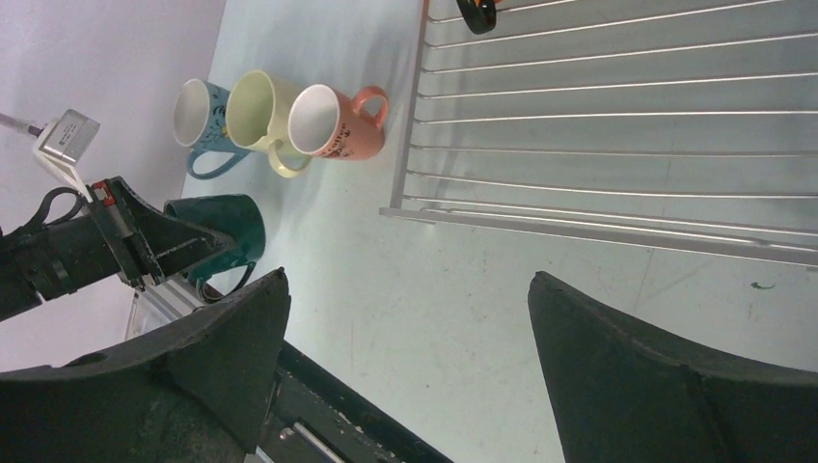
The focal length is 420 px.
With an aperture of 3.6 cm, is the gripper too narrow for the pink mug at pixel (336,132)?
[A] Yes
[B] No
[A] Yes
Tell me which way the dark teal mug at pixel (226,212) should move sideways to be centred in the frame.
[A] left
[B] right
[B] right
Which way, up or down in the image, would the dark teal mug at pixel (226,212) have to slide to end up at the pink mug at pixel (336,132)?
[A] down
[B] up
[B] up
